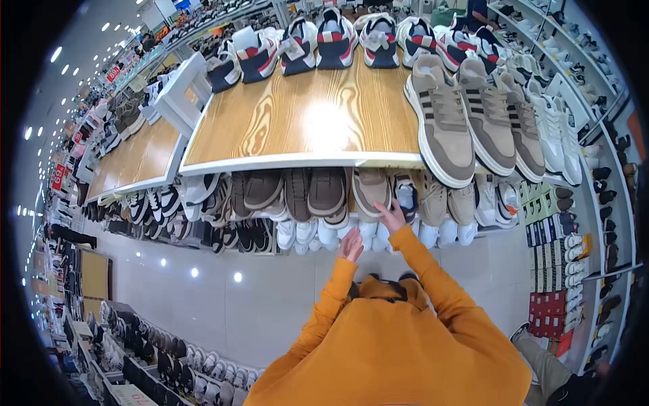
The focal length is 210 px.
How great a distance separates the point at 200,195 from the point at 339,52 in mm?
614

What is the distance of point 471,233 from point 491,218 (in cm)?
36.6

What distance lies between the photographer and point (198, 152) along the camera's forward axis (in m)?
0.42

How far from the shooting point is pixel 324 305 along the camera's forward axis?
17.45 inches

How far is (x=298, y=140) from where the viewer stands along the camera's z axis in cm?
39.1

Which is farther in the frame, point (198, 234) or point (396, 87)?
point (198, 234)

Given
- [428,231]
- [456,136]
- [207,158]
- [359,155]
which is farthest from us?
[428,231]

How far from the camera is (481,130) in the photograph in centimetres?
29.6

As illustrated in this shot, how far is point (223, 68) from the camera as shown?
1.414ft

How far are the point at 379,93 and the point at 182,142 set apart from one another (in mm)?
544

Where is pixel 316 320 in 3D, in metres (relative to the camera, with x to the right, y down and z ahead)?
(-0.040, 0.251, 0.434)

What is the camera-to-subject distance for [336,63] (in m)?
0.41

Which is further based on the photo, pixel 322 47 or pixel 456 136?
pixel 322 47

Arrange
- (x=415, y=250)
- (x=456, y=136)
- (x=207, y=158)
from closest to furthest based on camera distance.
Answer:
(x=456, y=136)
(x=207, y=158)
(x=415, y=250)

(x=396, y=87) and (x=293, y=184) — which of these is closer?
(x=396, y=87)

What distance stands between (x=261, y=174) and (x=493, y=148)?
0.61 m

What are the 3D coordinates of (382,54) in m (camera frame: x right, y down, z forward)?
(0.119, -0.383, 0.388)

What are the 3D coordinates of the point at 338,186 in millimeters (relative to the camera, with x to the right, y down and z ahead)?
(14, -69, 579)

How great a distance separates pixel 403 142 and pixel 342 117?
133 millimetres

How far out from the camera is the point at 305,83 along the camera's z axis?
43.9 centimetres

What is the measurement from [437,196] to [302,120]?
1.587ft

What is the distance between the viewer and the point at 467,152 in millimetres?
280

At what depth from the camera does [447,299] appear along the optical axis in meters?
0.38
